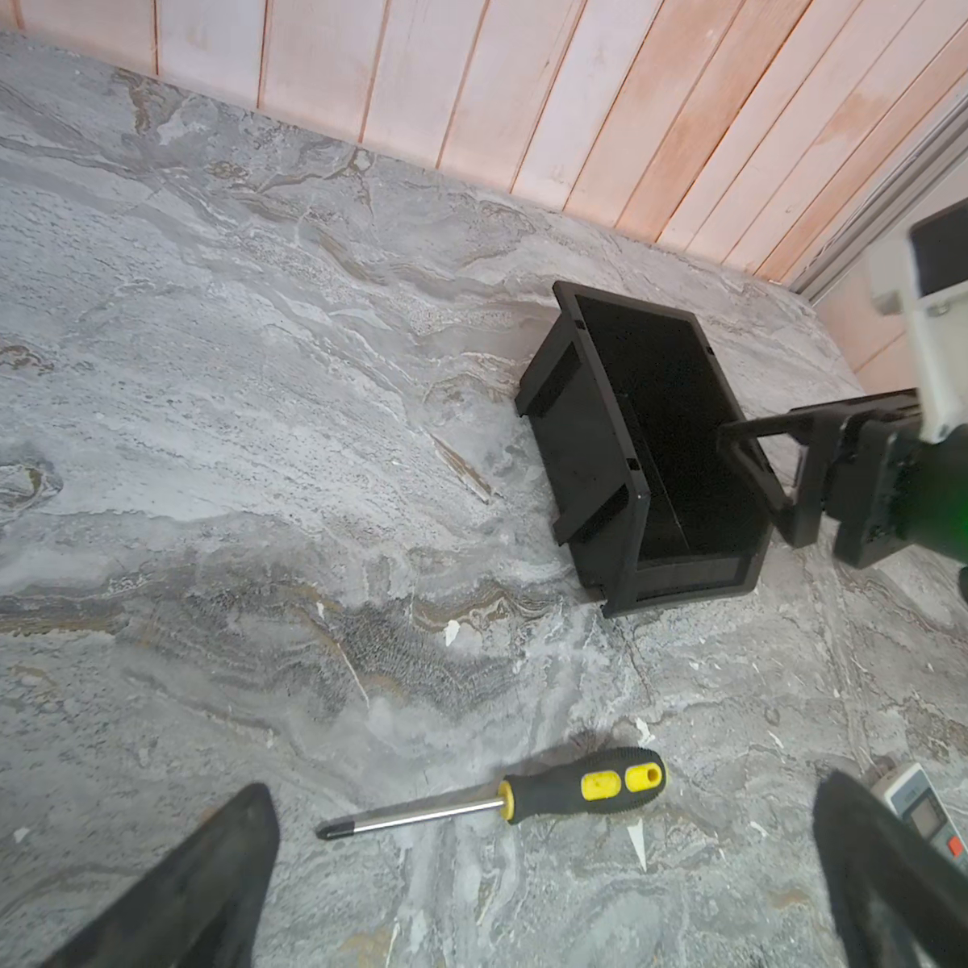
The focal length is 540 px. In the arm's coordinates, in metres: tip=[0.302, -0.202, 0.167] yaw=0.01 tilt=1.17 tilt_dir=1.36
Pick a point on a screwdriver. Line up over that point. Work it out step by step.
Screwdriver: at (611, 781)
Going straight down, the gripper lands at: (361, 867)
Error right in the picture ≈ 0.100 m
Error up in the picture ≈ 0.032 m
Picture right, in the arm's axes = (cos(yaw), sin(yaw)) = (cos(0.01), sin(0.01)) = (1.000, 0.010)
Picture up, in the arm's axes = (-sin(yaw), cos(yaw)) = (-0.010, 1.000)
Move = error right * picture right + error up * picture up = 0.100 * (1.000, 0.010) + 0.032 * (-0.010, 1.000) = (0.100, 0.033) m
Target = tip + move = (0.302, -0.202) + (0.100, 0.033) = (0.402, -0.169) m
Length of the move = sqrt(0.100^2 + 0.033^2) = 0.105 m
Lined up already (within 0.02 m)? 0.105 >= 0.02, so no
